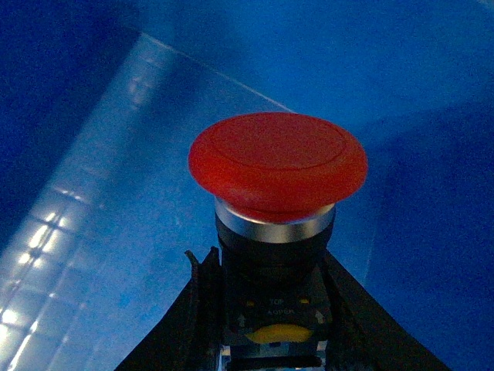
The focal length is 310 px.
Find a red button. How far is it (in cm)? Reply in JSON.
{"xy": [278, 166], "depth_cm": 6.4}
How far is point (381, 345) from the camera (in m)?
0.063
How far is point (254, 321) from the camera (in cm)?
7.1
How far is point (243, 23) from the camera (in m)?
0.240
